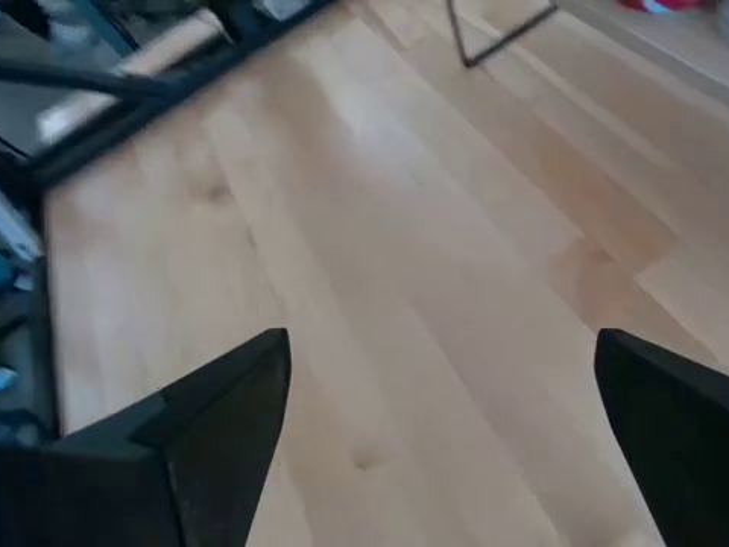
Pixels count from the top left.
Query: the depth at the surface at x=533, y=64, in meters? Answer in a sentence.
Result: From where the picture was taken, the surface at x=533, y=64 is about 0.469 metres away.
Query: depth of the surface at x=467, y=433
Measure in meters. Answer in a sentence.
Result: Measured from the camera, the surface at x=467, y=433 is 0.329 metres away.
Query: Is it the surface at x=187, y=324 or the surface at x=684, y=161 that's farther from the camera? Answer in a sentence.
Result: Between the surface at x=187, y=324 and the surface at x=684, y=161, the one lying at greater depth is the surface at x=187, y=324.
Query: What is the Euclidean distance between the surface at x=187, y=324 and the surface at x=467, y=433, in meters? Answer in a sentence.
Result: Taking depth into account, the surface at x=187, y=324 and the surface at x=467, y=433 are 0.281 metres apart.
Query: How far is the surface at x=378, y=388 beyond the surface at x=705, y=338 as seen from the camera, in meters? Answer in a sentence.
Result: The distance from the camera to the surface at x=378, y=388 minus the distance to the surface at x=705, y=338 comes out to 0.071 metres.
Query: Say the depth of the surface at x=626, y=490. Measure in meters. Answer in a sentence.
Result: The range from the camera to the surface at x=626, y=490 is 0.278 metres.
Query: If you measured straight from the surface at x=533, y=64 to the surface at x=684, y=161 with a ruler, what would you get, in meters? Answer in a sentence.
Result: The direct distance between the surface at x=533, y=64 and the surface at x=684, y=161 works out to 0.178 metres.
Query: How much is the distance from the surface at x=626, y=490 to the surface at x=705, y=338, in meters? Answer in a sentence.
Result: The distance of the surface at x=626, y=490 from the surface at x=705, y=338 is about 0.109 metres.
